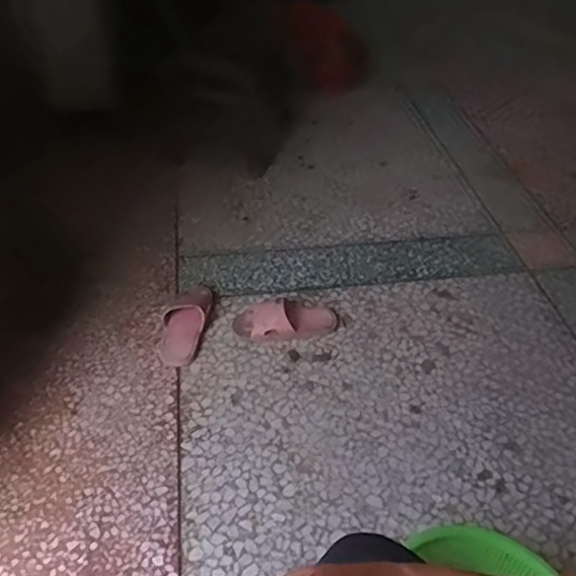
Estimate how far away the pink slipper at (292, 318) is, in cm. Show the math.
Edges: (233, 320), (339, 320)
True span across the view ≈ 21.7 cm
Span in pixels = 339 − 233 = 106 px
Focal length ≈ 600 px
Depth = focal length × true span / span in pixels = 600 × 21.7 / 106 = 122.8 cm
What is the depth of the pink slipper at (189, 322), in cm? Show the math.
Edges: (200, 285), (173, 367)
True span across the view ≈ 17.3 cm
Span in pixels = √((200 − 173)² + (367 − 285)²) = 86 px
Depth = focal length × true span / span in pixels = 600 × 17.3 / 86 = 120.7 cm
